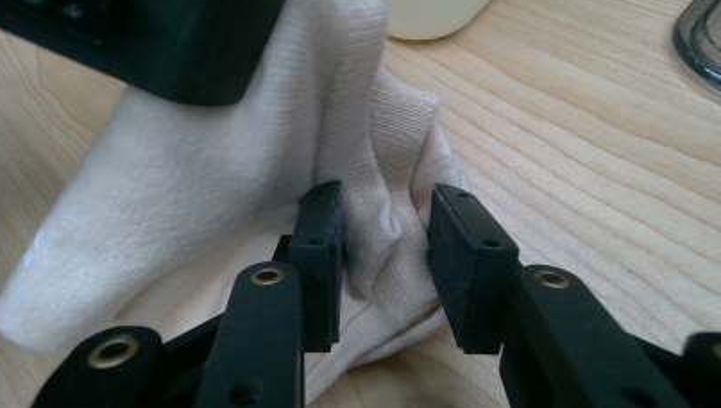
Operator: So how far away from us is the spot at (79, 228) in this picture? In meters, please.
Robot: ~0.068 m.
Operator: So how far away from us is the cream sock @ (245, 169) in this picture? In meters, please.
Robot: ~0.071 m.
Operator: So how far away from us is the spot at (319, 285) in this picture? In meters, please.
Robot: ~0.063 m.
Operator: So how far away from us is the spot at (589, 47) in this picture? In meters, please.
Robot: ~0.151 m.
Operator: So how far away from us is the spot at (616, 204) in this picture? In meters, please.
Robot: ~0.117 m.
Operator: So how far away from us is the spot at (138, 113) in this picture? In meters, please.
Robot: ~0.063 m.
